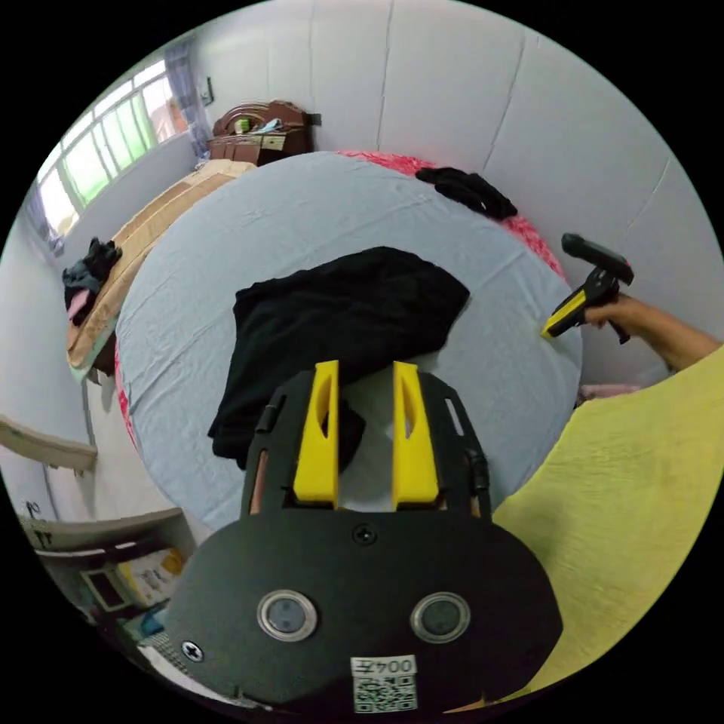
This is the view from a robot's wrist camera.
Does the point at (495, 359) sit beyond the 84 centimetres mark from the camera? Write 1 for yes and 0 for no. 0
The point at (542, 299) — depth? 45.1 centimetres
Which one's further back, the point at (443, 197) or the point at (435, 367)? The point at (443, 197)
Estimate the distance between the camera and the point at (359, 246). 47.3 centimetres
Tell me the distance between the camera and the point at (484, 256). 48.9 centimetres
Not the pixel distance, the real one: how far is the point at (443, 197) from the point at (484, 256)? 32.6 centimetres
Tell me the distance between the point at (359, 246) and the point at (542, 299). 51.8 centimetres
